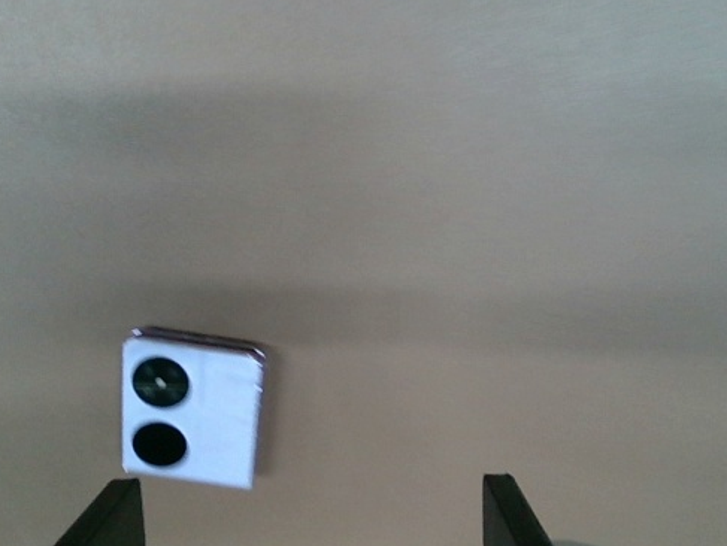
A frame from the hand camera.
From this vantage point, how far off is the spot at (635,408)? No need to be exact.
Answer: Depth: 31 cm.
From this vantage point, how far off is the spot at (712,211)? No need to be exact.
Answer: Depth: 28 cm.
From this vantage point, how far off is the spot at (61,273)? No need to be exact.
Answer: Depth: 30 cm.
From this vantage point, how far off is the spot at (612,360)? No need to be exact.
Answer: Depth: 30 cm.
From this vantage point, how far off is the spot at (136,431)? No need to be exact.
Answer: Depth: 31 cm.
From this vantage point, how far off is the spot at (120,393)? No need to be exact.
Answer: Depth: 32 cm.
